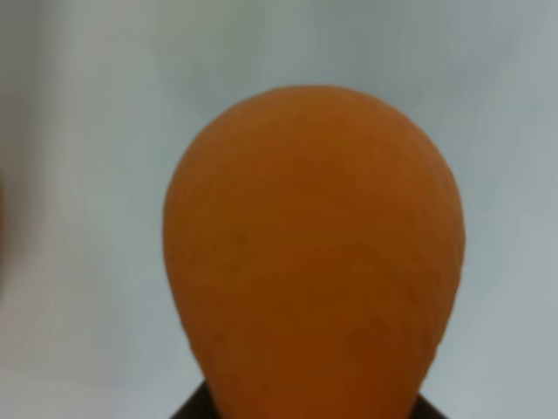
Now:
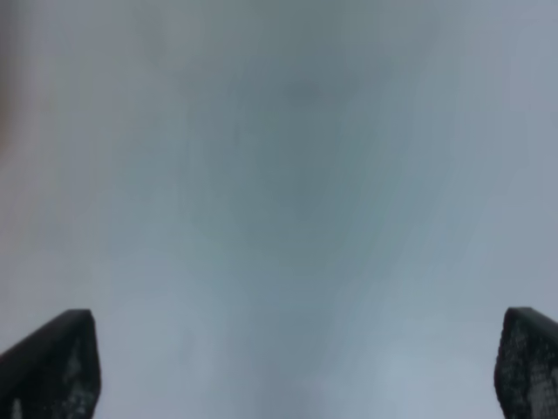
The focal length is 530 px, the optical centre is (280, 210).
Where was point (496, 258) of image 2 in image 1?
out of view
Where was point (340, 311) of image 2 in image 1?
out of view
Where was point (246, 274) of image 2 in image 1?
out of view
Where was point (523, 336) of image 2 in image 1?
on the gripper
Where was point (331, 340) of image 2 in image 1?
out of view
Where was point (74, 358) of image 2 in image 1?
on the gripper
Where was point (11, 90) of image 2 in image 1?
[37, 227]
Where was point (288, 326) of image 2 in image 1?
out of view
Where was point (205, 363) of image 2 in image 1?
out of view
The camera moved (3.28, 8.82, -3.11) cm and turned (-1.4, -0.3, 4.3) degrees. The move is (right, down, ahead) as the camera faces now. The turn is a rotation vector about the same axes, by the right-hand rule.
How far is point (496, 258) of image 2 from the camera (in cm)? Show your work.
In image 1: out of view, so can't triangulate
Estimated depth ≈ 34.7 cm
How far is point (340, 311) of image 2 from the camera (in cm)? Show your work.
In image 1: out of view, so can't triangulate
Estimated depth ≈ 35.4 cm
